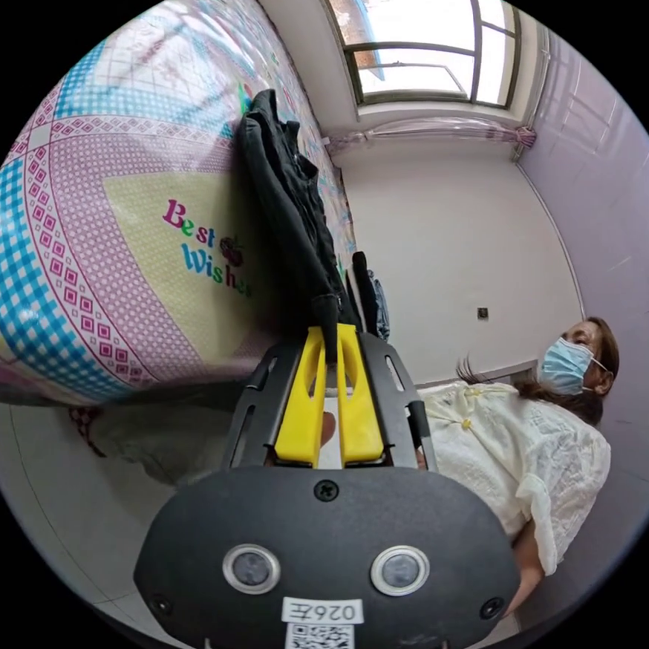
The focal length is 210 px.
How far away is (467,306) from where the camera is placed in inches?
55.22

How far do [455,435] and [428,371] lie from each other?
1.301 m

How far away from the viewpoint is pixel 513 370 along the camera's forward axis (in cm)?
116.1

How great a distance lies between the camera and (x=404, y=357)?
147.6 centimetres

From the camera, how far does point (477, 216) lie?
1466mm

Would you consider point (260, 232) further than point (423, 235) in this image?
No

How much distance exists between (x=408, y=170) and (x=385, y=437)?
2.448 metres

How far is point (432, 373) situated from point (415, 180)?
1.823m

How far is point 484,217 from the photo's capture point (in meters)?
1.442

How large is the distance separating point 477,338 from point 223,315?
5.606ft

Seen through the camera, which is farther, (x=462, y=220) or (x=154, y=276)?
(x=462, y=220)

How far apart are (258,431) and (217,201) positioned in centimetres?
22.5

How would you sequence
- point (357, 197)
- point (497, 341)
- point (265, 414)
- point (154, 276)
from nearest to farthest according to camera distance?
point (265, 414)
point (154, 276)
point (497, 341)
point (357, 197)

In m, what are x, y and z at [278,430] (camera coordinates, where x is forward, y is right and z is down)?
(0.069, -0.017, 0.038)

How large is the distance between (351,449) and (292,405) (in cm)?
2.8

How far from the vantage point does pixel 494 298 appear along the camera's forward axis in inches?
52.86

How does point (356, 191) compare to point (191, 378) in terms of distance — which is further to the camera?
point (356, 191)

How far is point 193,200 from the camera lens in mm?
153

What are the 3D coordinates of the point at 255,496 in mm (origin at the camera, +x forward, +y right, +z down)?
(43, -19, 46)

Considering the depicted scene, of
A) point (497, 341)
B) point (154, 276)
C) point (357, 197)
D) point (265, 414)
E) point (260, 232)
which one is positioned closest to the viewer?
point (265, 414)

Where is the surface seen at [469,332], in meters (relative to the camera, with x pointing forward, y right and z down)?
(1.361, 1.107, 0.052)

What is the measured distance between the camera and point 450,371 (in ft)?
4.431

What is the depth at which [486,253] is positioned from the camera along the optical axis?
4.641 feet
